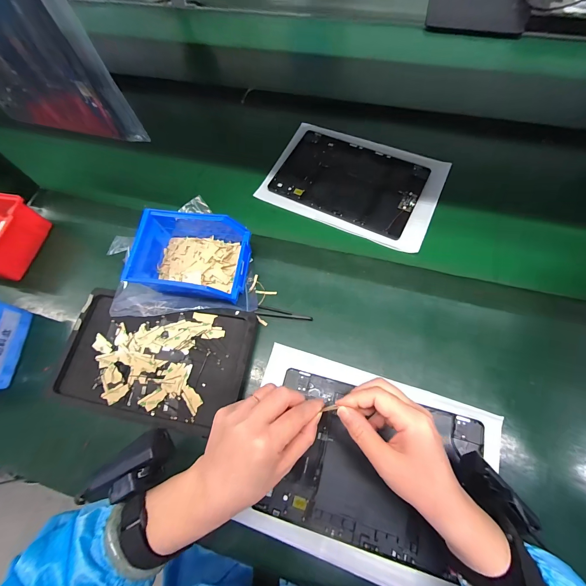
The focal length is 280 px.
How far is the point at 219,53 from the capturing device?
921 mm

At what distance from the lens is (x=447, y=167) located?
0.480 m

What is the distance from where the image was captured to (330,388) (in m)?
0.352

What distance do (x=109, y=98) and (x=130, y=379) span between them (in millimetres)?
322

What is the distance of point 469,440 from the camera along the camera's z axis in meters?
0.319

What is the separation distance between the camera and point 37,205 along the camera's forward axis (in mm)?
548

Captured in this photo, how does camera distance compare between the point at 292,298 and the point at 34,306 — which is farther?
the point at 34,306

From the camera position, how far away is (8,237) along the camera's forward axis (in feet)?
1.469

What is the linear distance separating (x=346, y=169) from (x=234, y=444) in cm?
46.0

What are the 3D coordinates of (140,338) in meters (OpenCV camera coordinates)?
(-0.210, 0.063, 0.386)

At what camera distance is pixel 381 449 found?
22.9 cm

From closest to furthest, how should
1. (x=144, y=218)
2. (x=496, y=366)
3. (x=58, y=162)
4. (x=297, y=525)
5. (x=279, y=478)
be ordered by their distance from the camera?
1. (x=279, y=478)
2. (x=297, y=525)
3. (x=496, y=366)
4. (x=144, y=218)
5. (x=58, y=162)

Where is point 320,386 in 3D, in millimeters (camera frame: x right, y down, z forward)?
(35, 118, 354)

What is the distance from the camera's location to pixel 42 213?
0.547 meters

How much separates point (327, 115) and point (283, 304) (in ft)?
3.301

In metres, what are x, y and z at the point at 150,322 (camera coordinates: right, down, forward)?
(-0.201, 0.042, 0.396)

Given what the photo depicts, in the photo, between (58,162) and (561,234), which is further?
(58,162)

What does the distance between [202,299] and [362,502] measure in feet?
1.035

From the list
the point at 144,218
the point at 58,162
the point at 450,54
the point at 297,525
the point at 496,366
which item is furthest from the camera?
the point at 450,54

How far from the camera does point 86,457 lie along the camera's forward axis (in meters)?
0.353

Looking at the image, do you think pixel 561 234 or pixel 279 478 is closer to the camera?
pixel 279 478

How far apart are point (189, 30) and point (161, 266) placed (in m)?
0.892

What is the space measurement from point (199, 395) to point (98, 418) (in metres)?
0.138
